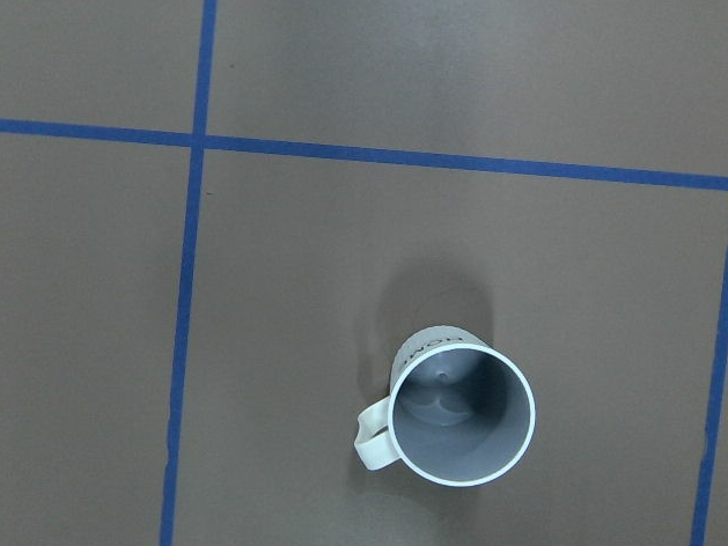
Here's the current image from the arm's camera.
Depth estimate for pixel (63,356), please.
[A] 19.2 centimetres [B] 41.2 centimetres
[B] 41.2 centimetres
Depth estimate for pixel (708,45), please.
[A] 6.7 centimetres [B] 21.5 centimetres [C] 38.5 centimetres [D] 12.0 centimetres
[C] 38.5 centimetres
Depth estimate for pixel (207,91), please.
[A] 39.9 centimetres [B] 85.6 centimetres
[A] 39.9 centimetres
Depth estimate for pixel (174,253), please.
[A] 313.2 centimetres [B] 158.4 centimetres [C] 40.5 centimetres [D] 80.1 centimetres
[C] 40.5 centimetres
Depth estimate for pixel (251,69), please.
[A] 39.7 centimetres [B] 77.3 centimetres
[A] 39.7 centimetres
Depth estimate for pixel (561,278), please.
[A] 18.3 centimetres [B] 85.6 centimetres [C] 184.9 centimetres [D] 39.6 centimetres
[D] 39.6 centimetres
